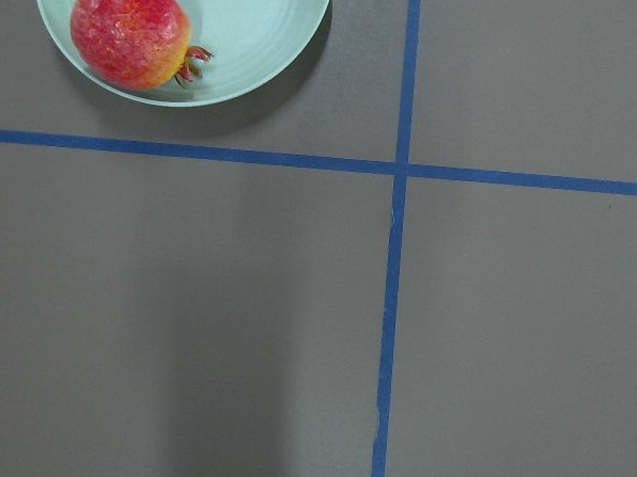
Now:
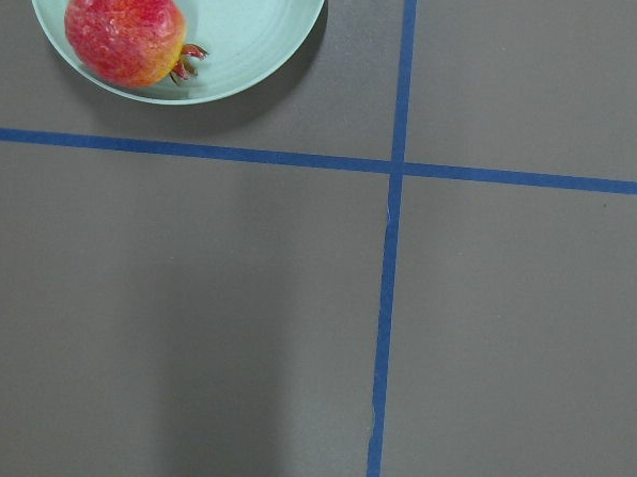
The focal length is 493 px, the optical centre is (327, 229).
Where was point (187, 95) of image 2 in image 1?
[192, 97]
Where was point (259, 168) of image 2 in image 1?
[263, 169]
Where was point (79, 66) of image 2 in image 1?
[85, 69]
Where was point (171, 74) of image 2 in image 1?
[176, 76]
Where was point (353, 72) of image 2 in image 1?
[357, 73]
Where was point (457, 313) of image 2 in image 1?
[462, 314]
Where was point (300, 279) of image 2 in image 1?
[305, 280]
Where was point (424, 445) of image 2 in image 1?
[429, 446]
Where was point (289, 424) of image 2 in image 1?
[293, 425]
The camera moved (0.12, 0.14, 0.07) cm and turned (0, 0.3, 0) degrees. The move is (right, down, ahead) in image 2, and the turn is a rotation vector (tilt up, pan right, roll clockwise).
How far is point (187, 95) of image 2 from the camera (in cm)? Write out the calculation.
Match in image 1: (192, 97)
Lens distortion: small
Without the rotation = (192, 97) rotated by (0, -0.3, 0) degrees = (189, 97)
Parallax in x = 189 − 187 = 2 px, too small to triangulate
Depth by eye ≈ 37.7 cm
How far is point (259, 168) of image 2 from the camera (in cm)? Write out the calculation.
Match in image 1: (263, 169)
Lens distortion: small
Without the rotation = (263, 169) rotated by (0, -0.3, 0) degrees = (260, 169)
Parallax in x = 260 − 259 = 1 px, too small to triangulate
Depth by eye ≈ 38.9 cm
